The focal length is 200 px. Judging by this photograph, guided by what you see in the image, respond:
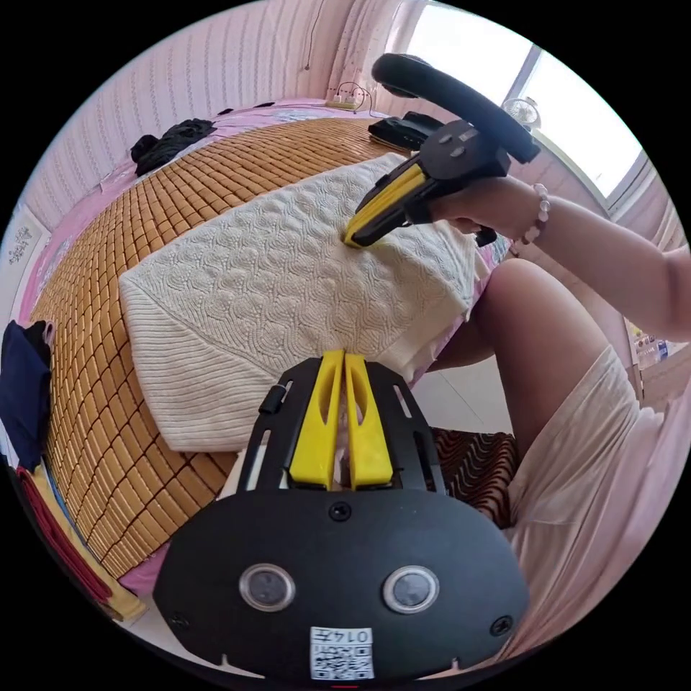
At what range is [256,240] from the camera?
0.178 m

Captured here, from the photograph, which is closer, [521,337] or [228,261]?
[228,261]

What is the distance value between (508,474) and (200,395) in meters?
0.332

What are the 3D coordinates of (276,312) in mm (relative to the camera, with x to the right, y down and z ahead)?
(-62, -35, 166)

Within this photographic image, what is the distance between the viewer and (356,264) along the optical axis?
0.187 meters

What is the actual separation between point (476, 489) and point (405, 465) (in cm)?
22.6

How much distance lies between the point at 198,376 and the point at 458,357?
1.456 feet

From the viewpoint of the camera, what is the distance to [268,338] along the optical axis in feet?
0.521

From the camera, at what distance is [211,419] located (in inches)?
5.14

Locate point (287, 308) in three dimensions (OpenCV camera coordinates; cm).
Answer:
(-5.3, -3.9, 16.9)

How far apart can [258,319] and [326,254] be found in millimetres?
92

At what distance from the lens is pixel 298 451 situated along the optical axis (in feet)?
0.218

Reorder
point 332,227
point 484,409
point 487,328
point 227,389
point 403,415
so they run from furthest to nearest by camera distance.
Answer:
1. point 484,409
2. point 487,328
3. point 332,227
4. point 227,389
5. point 403,415

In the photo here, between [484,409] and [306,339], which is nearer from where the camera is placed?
[306,339]

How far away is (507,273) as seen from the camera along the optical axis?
0.259 meters

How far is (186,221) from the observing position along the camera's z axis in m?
0.198

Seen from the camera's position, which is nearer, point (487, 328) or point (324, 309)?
point (324, 309)

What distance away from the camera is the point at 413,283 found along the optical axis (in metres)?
0.199

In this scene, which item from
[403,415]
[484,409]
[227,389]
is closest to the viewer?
[403,415]

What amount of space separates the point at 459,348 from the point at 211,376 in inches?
16.33

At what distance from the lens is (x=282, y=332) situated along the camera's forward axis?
0.162 meters

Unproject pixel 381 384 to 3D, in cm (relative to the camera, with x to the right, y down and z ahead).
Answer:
(1.6, 1.5, 9.7)

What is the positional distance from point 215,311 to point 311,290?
0.090 metres
